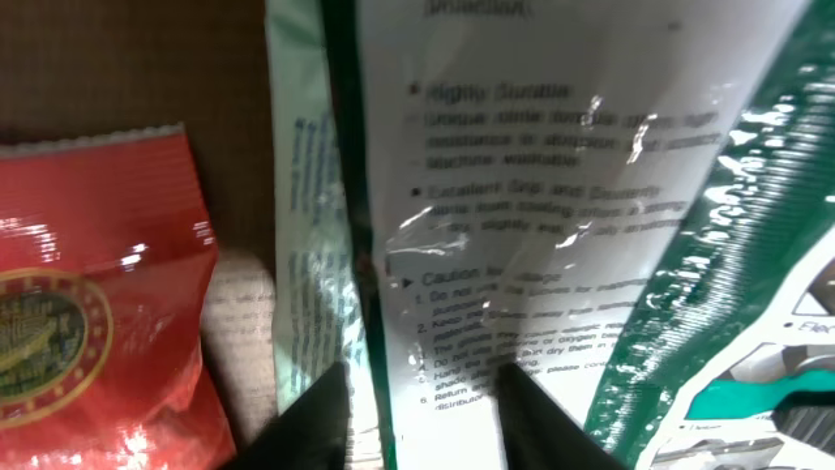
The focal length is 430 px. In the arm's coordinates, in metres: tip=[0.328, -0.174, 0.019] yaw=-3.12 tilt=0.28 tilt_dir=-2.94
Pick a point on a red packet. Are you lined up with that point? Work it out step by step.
Red packet: pixel (111, 405)
Spot straight below the gripper: (416, 385)
Offset right in the picture ~ -0.059 m
Offset up in the picture ~ 0.006 m (measured parallel to the ground, though from here the point appears below the landing spot)
Picture right, in the arm's axes = (cos(yaw), sin(yaw)) = (cos(-3.12), sin(-3.12)) = (-1.000, -0.022)
Picture up, in the arm's axes = (-sin(yaw), cos(yaw)) = (0.022, -1.000)
Move = offset right * picture right + offset up * picture up = -0.059 * (-1.000, -0.022) + 0.006 * (0.022, -1.000) = (0.059, -0.005) m
Goal = tip + move = (0.328, -0.174) + (0.059, -0.005) = (0.387, -0.179) m
Distance to move = sqrt(0.059**2 + (-0.005)**2) = 0.059 m
Lined up (within 0.02 m)? 0.059 >= 0.02, so no
